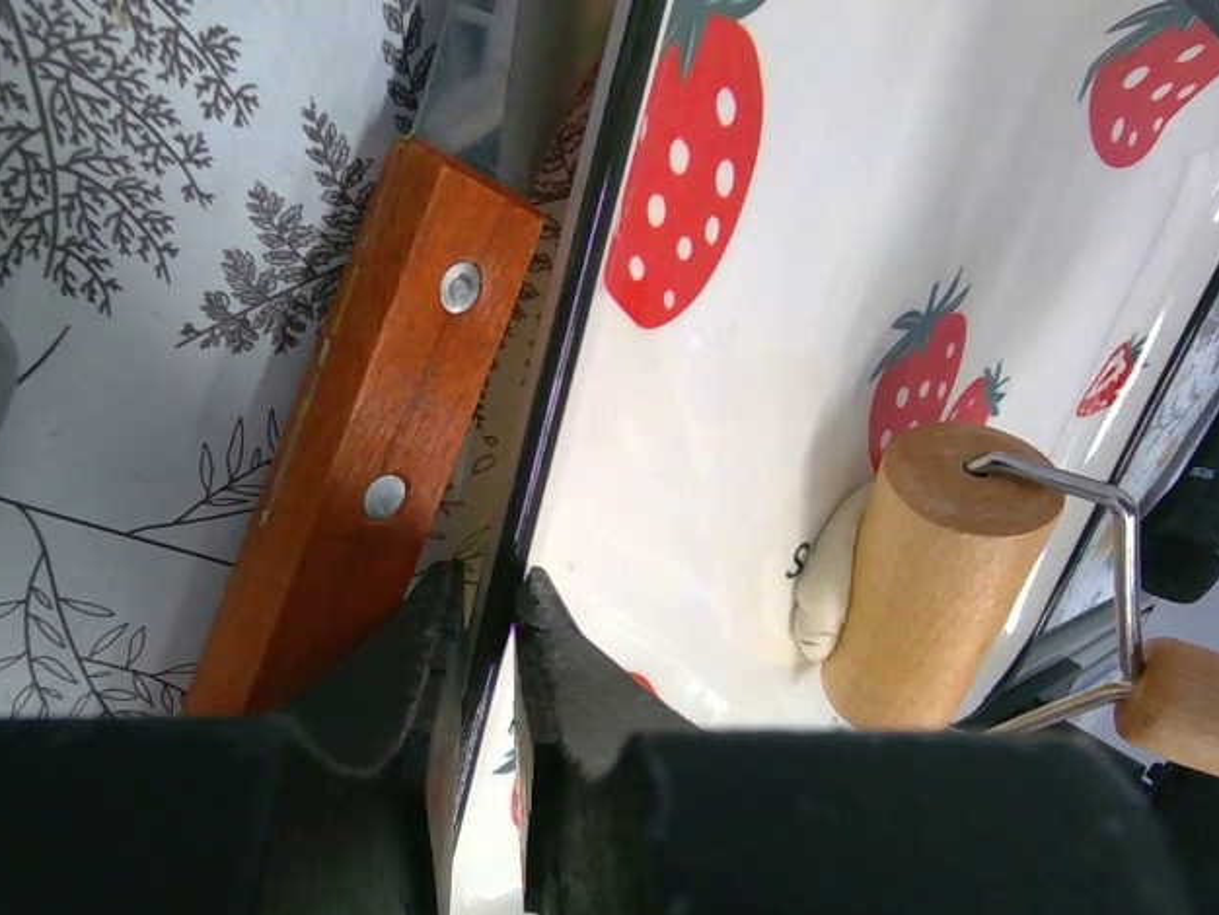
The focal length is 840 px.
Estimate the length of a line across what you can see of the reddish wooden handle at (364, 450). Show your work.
Actual span ≈ 2.5 cm
Edges: (291, 422), (446, 481)
Span in pixels = sqrt((446 - 291)^2 + (481 - 422)^2) = 166 px
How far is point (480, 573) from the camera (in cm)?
14.2
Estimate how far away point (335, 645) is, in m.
0.12
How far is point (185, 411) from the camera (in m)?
0.11
